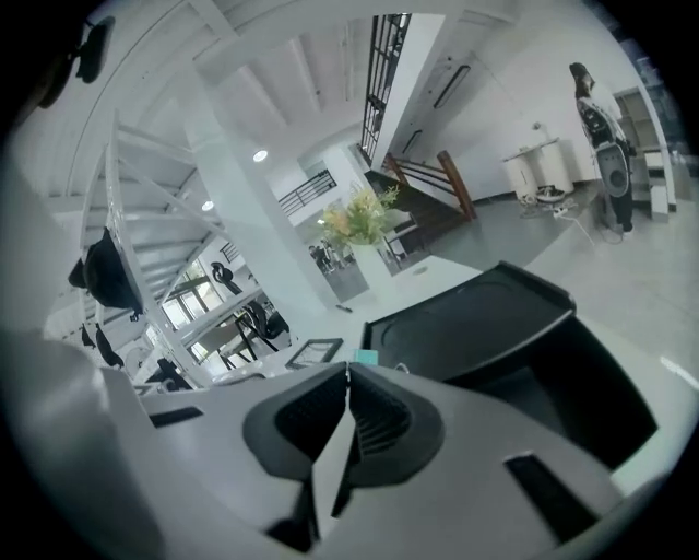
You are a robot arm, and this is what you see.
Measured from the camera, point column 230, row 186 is 56.6 centimetres away.
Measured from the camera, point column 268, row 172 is 489.5 centimetres away.
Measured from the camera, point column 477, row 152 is 224.8 centimetres away.
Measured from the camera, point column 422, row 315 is 22.7 centimetres away.
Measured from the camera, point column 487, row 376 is 11.4 centimetres away.
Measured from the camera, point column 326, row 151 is 499.6 centimetres away.
